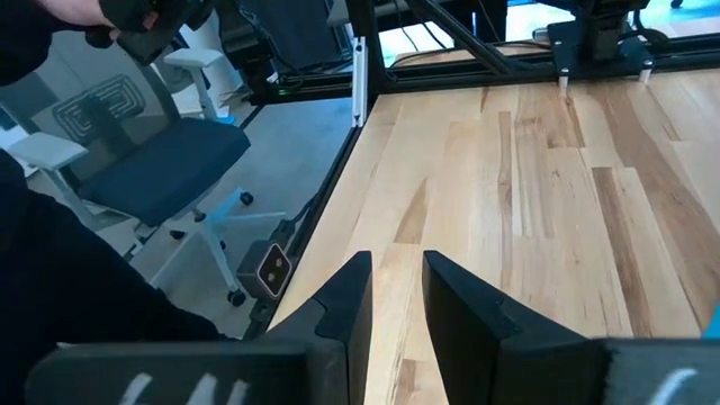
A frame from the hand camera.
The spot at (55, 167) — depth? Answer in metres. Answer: I'd estimate 1.029 metres.
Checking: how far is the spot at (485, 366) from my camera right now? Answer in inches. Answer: Looks like 2.5 inches.
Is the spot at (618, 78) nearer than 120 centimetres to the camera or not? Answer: Yes
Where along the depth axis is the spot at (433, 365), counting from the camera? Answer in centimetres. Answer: It's roughly 30.5 centimetres from the lens.
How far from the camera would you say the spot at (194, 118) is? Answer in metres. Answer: 1.647 metres, roughly.
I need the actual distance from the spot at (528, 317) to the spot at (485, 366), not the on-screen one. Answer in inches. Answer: About 0.5 inches, straight-line.
